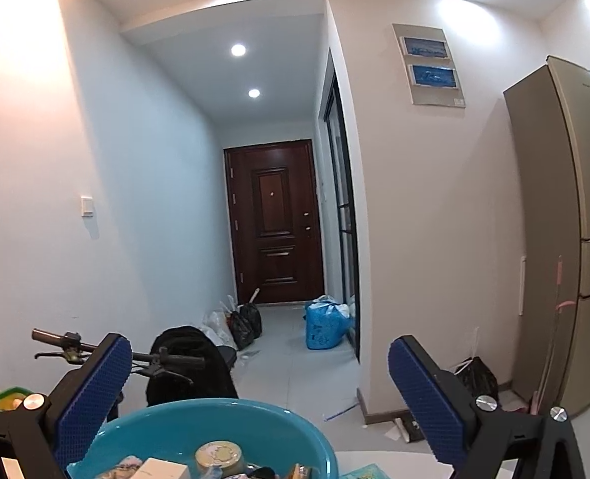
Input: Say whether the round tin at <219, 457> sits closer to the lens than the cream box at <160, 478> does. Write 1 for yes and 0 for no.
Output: 0
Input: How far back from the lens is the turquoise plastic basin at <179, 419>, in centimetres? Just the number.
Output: 40.9
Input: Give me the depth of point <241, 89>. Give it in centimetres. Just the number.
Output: 273.5
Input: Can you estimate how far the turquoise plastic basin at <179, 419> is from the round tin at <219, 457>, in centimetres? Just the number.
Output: 10.2
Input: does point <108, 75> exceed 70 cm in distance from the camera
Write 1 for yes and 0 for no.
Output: 1
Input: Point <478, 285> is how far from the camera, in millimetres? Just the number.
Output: 1380
